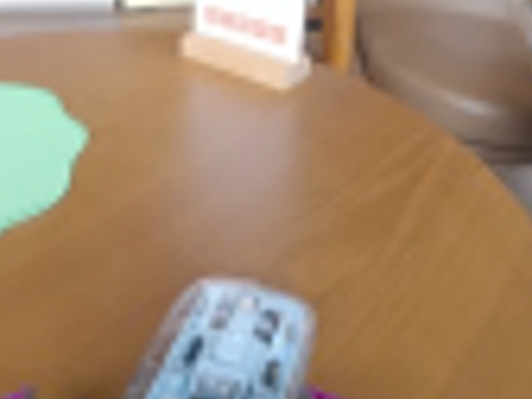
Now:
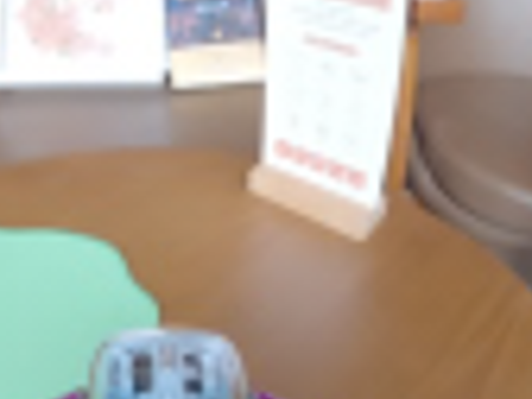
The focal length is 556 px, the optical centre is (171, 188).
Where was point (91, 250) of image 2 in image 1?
[31, 95]
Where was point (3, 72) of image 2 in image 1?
out of view
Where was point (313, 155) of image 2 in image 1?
[238, 17]
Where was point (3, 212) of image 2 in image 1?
out of view
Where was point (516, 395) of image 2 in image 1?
[439, 213]
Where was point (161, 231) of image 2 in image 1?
[96, 83]
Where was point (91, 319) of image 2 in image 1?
[25, 143]
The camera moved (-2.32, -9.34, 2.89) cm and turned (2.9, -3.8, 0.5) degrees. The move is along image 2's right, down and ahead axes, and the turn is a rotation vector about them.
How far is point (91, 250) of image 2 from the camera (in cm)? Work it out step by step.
In image 1: (31, 95)
Lens distortion: small
Corrected for the turn = (31, 95) rotated by (-2.9, 3.8, -0.5) degrees = (70, 126)
Parallax in y = 126 - 250 = -124 px
Pixels from centre = 126 - 188 = -62 px
Depth = (focal length · move down - pixels from centre · move ahead) / parallax = (556 · (-9.34) - (-62) · 2.89) / (-124) = (-5193.04 - (-179.18)) / (-124) = -5013.86 / (-124) = 40.4 cm
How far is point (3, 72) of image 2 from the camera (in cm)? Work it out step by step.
In image 1: out of view, so can't triangulate
Depth ≈ 88.8 cm
